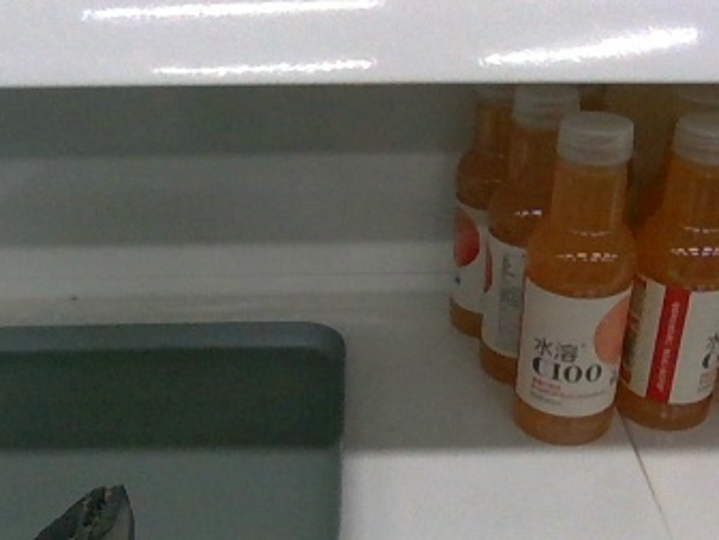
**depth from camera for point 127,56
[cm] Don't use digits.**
twenty-eight centimetres

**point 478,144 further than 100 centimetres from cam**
no

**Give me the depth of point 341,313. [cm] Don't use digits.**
sixty-seven centimetres

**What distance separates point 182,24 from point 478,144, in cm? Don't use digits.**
thirty-five centimetres

